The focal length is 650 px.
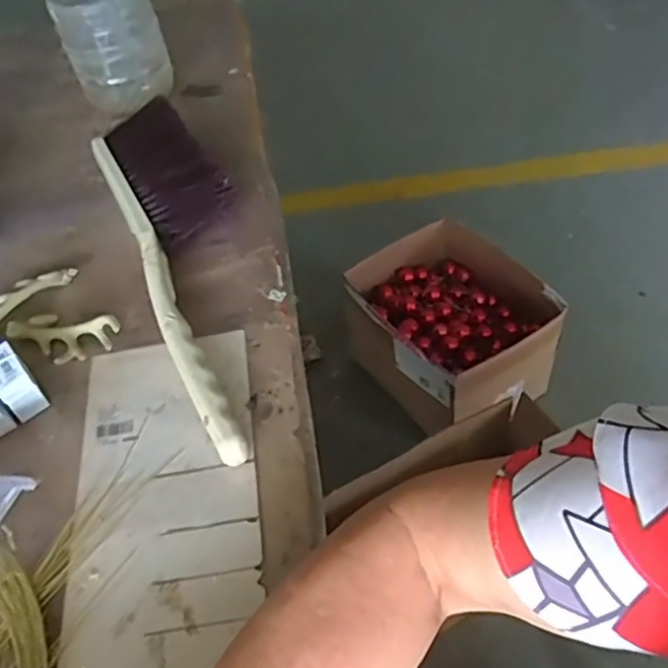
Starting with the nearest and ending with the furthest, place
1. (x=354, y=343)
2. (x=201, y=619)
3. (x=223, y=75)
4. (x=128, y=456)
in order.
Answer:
(x=201, y=619)
(x=128, y=456)
(x=223, y=75)
(x=354, y=343)

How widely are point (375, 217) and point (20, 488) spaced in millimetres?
1448

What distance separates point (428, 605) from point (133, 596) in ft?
0.549

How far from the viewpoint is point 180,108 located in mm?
720

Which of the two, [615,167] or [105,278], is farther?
[615,167]

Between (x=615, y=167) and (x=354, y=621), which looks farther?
(x=615, y=167)

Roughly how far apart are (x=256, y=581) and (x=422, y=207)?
1.433 metres

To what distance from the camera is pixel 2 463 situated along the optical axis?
43.8 centimetres

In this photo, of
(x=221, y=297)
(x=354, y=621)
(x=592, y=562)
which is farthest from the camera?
(x=221, y=297)

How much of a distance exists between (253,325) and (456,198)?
126.1cm

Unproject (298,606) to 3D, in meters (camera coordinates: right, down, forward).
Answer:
(-0.016, 0.127, 0.301)

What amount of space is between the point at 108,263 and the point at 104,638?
30.7cm

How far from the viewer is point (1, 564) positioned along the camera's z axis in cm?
36.4

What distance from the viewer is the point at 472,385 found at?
1021 millimetres

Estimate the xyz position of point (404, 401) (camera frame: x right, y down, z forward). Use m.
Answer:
(0.138, 0.132, 1.263)

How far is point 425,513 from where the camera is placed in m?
0.320

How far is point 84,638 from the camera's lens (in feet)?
1.155

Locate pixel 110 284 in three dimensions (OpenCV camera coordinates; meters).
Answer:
(-0.184, -0.041, 0.533)

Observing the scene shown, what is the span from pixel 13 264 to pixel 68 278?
0.212ft

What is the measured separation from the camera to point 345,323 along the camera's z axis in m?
1.353

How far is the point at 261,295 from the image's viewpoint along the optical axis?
0.504 metres

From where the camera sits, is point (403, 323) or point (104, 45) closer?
point (104, 45)

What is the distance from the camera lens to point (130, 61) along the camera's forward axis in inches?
26.64
